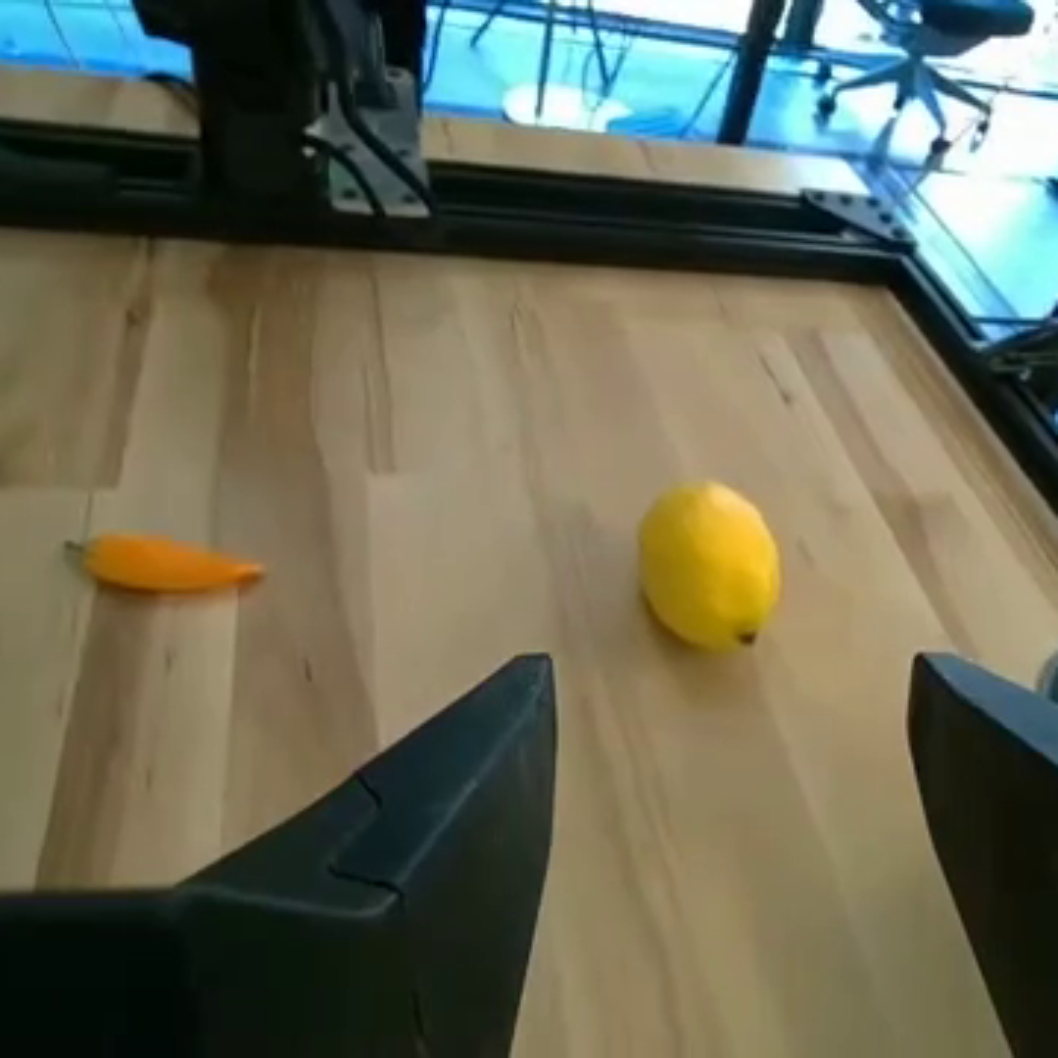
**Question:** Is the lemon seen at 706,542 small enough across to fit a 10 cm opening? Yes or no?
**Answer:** Yes

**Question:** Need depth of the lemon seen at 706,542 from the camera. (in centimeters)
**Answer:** 33.4 cm

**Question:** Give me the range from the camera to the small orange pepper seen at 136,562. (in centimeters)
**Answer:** 31.3 cm

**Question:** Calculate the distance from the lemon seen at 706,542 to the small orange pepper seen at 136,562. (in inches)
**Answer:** 7.5 in

